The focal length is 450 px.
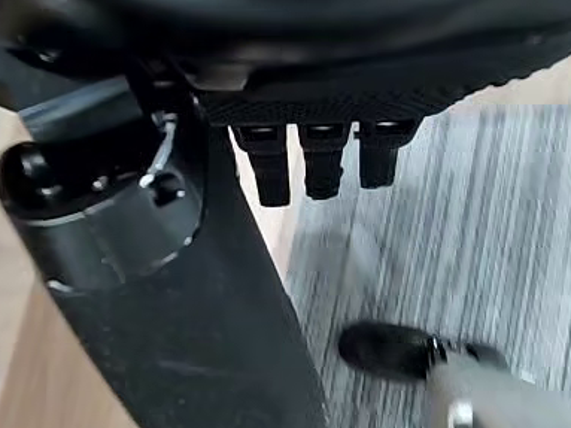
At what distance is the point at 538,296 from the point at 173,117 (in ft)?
1.915

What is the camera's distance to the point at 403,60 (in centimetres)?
5.9

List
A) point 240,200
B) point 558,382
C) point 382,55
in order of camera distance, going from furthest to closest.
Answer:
1. point 558,382
2. point 240,200
3. point 382,55

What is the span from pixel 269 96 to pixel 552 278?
58.2cm

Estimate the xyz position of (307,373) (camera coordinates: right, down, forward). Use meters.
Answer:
(0.005, 0.034, 0.094)

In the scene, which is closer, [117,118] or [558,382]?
[117,118]

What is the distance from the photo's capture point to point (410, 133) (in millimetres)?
98

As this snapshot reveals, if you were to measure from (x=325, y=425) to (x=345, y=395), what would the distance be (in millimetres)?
513

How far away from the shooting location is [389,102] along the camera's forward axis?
0.069 meters

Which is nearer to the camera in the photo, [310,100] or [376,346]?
[310,100]

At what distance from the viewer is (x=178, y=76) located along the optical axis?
0.062 metres

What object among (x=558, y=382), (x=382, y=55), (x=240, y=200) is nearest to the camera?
(x=382, y=55)

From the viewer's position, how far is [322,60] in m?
0.057

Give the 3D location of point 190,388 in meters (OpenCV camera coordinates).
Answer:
(-0.017, 0.031, 0.077)

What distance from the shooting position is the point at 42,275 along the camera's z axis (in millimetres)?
65

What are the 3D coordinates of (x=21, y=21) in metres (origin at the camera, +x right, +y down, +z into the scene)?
(-0.030, -0.022, 0.052)

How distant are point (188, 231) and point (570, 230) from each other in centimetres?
59.8

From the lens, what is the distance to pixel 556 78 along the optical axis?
19.36 inches

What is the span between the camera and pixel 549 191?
0.561m

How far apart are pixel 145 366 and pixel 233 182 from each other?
34 mm

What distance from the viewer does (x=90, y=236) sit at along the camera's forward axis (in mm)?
61

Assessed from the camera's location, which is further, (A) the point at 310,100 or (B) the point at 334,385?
(B) the point at 334,385

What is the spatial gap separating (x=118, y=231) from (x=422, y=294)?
1.825 ft
